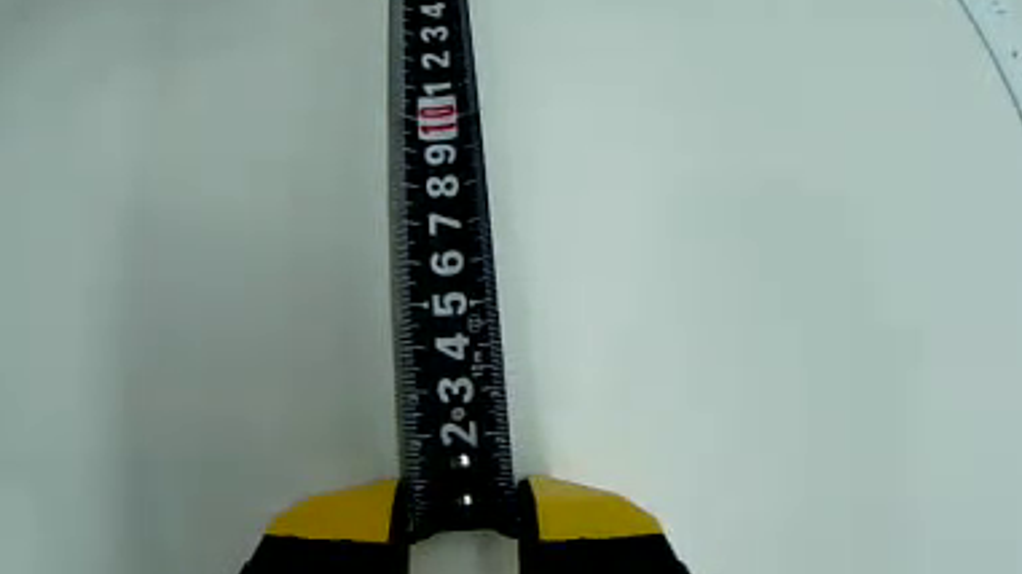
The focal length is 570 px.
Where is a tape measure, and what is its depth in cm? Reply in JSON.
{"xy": [454, 438], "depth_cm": 11.3}
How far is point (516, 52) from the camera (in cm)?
17.1
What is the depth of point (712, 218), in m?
0.15
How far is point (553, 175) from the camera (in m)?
0.16
